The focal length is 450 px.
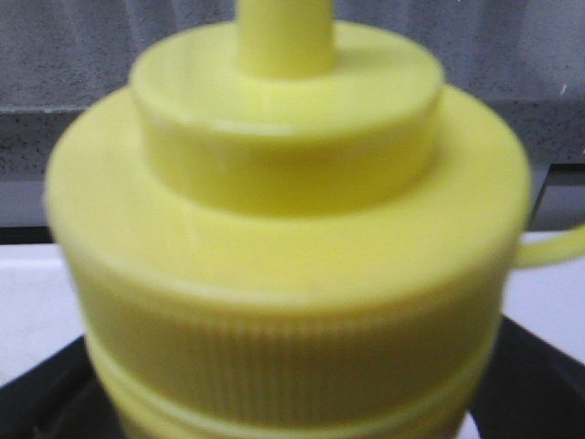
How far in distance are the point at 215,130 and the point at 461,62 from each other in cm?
28.9

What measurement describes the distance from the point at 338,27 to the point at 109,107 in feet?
0.134

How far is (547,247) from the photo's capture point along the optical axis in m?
0.285

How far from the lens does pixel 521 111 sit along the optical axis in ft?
0.807

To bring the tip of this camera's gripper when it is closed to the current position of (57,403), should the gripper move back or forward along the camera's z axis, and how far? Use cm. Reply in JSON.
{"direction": "back", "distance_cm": 4.3}

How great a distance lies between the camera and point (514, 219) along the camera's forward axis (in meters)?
0.073

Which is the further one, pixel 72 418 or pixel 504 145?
pixel 504 145

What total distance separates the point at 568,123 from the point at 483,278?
0.218 m

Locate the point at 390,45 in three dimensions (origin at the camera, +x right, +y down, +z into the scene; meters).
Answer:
(0.017, -0.028, 0.076)

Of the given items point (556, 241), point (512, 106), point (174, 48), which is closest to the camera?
point (174, 48)

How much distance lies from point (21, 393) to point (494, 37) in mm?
368

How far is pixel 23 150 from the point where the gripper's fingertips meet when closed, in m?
0.208

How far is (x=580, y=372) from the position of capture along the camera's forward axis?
0.252ft

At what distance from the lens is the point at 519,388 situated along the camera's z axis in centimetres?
8.2

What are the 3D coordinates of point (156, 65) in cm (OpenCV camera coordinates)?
(-2.0, -2.2, 6.8)

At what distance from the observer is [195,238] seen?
0.053 m

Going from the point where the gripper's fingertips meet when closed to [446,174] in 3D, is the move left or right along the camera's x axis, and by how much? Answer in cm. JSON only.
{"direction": "right", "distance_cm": 2.1}

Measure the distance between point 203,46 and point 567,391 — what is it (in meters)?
0.079

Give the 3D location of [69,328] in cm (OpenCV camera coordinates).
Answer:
(-11.6, 6.3, 23.9)

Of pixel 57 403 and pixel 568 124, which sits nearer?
pixel 57 403

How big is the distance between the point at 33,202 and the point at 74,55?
104 millimetres

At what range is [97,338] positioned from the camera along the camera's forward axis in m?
0.064

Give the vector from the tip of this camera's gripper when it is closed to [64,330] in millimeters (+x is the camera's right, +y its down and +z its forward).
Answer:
(-121, 32, 121)

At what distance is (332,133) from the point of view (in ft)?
0.176

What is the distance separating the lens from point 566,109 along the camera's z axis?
0.805 ft

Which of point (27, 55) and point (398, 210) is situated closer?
point (398, 210)

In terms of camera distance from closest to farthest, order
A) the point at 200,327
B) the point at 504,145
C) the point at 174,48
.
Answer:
the point at 200,327 → the point at 174,48 → the point at 504,145
